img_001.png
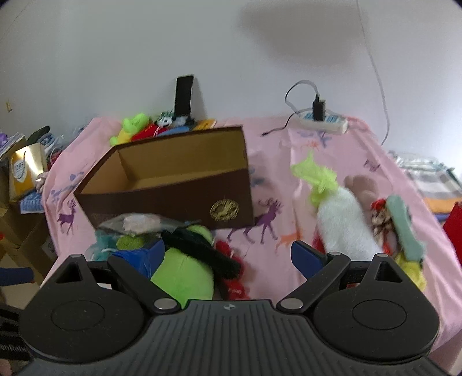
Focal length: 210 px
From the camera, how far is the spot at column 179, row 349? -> ~3.9 centimeters
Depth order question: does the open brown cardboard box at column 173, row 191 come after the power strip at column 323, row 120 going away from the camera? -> Nope
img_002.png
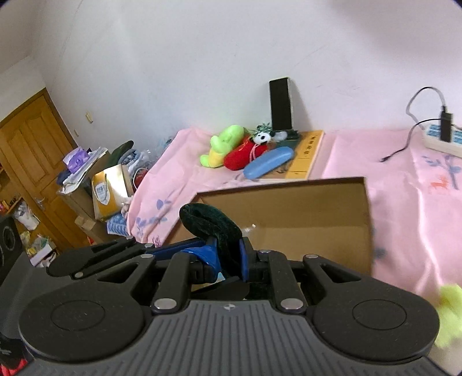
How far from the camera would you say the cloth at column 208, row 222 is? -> ~14.0 centimeters
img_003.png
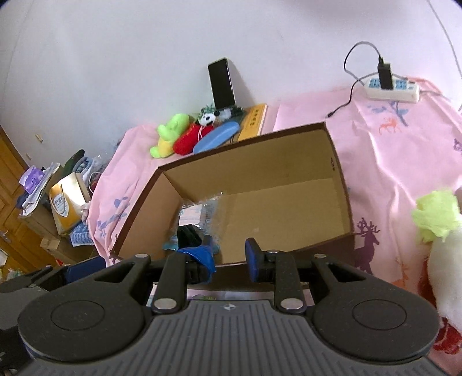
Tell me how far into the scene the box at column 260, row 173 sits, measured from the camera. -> ~38.0 centimeters
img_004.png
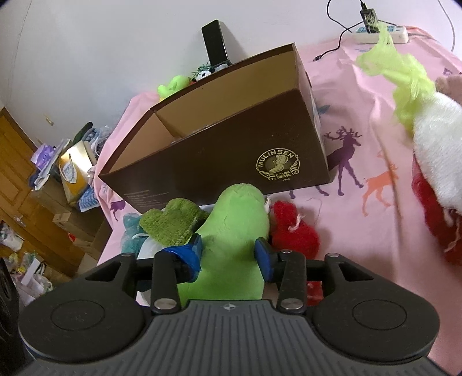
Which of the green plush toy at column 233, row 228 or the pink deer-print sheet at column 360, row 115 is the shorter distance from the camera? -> The green plush toy
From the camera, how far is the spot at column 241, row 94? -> ~36.1 centimeters
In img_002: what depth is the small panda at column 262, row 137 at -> ~64.8 centimeters
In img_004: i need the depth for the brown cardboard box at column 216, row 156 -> ~20.9 centimeters
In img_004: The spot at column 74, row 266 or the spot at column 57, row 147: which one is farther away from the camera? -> The spot at column 74, row 266
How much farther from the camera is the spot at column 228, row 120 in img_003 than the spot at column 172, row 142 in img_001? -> 19.8 centimeters
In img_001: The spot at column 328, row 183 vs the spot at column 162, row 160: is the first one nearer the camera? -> Yep
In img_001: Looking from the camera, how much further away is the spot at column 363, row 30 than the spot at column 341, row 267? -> ~44.0 centimeters
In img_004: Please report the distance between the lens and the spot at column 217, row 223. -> ~14.9 centimeters
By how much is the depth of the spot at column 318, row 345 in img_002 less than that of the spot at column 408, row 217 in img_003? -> 18.3 centimeters
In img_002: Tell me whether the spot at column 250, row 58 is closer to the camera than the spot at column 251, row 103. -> Yep
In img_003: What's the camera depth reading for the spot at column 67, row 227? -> ~70.7 centimeters
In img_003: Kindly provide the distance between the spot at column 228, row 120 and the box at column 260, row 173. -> ~35.5 centimeters
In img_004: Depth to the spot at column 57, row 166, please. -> ~81.2 centimeters
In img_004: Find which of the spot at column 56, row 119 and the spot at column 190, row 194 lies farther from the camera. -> The spot at column 56, row 119
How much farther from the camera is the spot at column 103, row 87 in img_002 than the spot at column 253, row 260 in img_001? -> 75.1 centimeters
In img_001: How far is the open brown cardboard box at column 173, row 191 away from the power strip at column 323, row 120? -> ~58.1 centimeters
